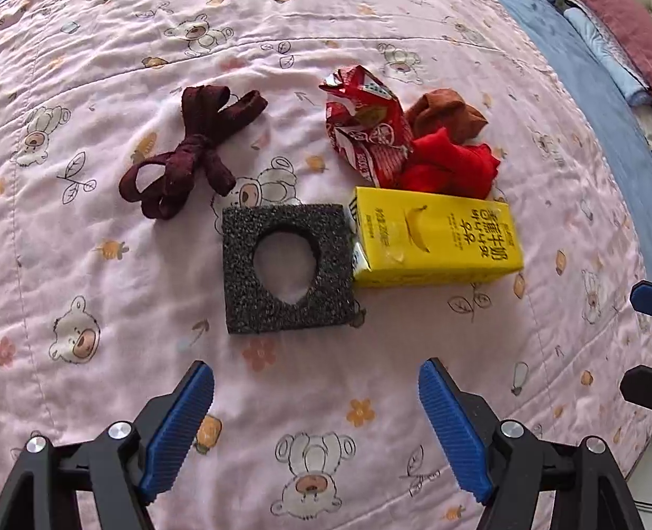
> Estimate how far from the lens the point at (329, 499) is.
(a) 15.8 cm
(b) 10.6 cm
a
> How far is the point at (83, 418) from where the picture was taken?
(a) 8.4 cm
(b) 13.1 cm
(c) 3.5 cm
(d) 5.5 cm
b
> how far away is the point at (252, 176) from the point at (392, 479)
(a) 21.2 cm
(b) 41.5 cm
a
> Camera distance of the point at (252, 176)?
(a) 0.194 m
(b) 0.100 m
a
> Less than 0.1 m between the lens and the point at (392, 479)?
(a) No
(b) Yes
a
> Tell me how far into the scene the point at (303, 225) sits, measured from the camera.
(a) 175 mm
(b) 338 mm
a
